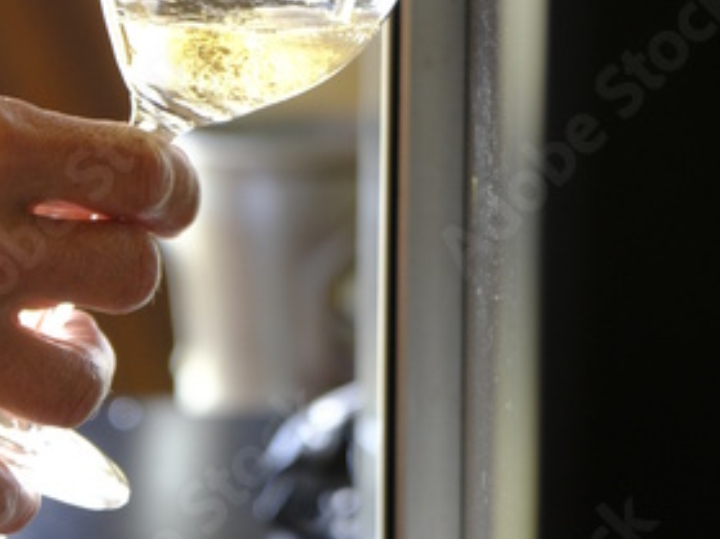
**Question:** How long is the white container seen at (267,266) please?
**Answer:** My estimate is 0.21m.

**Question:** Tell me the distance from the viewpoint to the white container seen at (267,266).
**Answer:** It's 2.00m away.

